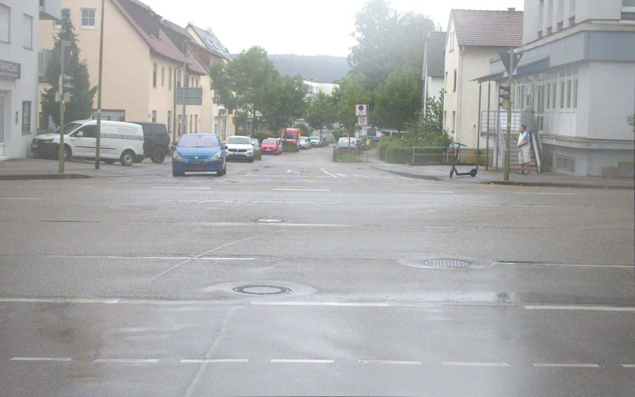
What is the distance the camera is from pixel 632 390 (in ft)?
26.6

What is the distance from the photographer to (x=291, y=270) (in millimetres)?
15061

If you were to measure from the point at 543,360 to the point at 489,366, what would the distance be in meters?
0.61

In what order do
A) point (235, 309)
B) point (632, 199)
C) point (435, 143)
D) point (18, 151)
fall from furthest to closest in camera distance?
point (435, 143) → point (18, 151) → point (632, 199) → point (235, 309)

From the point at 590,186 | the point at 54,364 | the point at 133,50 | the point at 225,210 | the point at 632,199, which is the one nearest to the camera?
the point at 54,364

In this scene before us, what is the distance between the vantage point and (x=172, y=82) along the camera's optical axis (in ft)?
236

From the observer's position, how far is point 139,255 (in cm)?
1631

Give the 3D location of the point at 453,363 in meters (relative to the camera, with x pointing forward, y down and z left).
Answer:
(9.16, 1.36, -1.12)

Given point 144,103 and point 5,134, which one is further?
point 144,103

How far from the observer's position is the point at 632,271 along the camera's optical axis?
15215 mm

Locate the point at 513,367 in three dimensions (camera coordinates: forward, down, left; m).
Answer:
(9.03, 1.37, -1.58)

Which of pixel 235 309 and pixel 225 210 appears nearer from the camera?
pixel 235 309

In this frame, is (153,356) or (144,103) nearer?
(153,356)

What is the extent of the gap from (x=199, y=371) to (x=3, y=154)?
33.6 m

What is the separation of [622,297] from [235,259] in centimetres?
551

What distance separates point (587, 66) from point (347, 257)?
24.9m

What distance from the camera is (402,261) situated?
52.3 ft

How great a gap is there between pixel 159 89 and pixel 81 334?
185 ft

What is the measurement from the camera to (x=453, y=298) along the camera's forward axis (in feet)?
43.1

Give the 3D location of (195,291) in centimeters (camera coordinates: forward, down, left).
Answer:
(1335, 114, 141)

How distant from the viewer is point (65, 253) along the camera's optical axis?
16.3 m

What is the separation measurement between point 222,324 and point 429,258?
5.73 metres

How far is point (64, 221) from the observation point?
2081 centimetres
